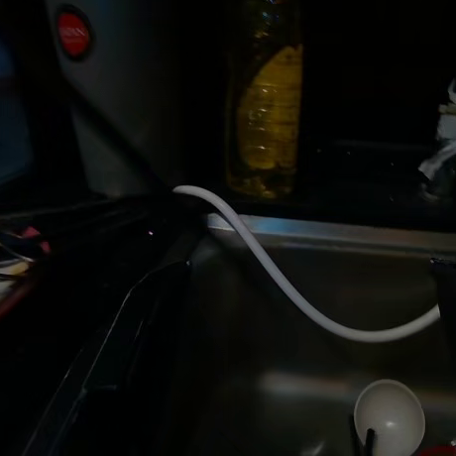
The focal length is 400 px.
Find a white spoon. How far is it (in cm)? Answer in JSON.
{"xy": [390, 412], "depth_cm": 44.1}
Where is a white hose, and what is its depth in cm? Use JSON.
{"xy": [288, 287], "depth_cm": 39.9}
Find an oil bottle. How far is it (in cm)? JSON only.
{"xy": [266, 98], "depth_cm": 43.0}
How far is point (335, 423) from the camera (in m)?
0.44
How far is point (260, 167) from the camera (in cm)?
45.5
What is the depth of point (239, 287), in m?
0.40
